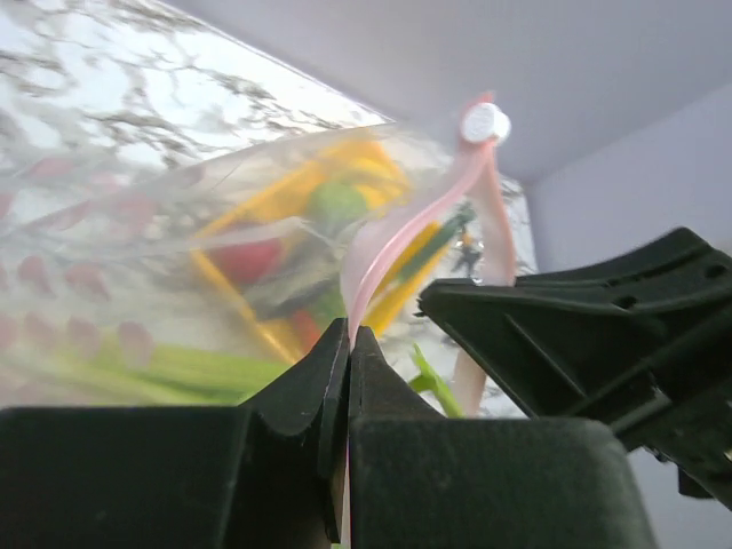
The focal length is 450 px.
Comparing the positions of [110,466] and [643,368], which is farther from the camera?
[643,368]

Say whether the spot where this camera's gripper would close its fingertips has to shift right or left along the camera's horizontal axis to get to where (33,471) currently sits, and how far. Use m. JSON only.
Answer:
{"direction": "left", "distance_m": 0.017}

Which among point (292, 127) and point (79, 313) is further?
point (292, 127)

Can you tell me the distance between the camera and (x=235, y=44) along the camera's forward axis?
0.687 m

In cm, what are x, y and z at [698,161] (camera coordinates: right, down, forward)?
(61.9, -22.2, 83.2)

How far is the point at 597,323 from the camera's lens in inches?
7.21

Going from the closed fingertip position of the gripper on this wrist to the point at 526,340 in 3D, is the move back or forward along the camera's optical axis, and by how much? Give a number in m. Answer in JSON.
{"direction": "forward", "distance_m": 0.044}

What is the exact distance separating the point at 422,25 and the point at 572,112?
38.1 centimetres

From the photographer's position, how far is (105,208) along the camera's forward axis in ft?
1.657

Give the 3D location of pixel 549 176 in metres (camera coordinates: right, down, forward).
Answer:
(0.440, -0.252, 1.086)

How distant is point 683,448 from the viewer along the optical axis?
195mm

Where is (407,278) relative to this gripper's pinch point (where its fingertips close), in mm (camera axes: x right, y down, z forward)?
(66, -21, 547)

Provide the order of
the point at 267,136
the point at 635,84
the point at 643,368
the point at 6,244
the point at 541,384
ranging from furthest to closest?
the point at 635,84
the point at 267,136
the point at 6,244
the point at 541,384
the point at 643,368

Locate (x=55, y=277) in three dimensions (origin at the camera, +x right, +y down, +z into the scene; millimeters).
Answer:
(-324, -3, 458)

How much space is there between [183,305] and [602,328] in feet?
1.515

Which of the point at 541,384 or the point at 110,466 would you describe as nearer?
the point at 110,466

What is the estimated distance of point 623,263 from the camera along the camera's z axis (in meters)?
0.194

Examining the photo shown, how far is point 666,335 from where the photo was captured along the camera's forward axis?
0.173 metres

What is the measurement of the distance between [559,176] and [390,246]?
103.6 centimetres

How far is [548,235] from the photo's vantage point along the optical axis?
1060 millimetres

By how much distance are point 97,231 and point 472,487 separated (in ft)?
1.839

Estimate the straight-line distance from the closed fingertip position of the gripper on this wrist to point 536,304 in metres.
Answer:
0.084

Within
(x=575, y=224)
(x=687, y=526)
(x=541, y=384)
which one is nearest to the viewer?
(x=541, y=384)

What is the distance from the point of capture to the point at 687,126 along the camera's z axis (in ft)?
2.808

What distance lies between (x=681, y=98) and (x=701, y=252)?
88.3 cm

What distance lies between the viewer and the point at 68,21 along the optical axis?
1.771 feet
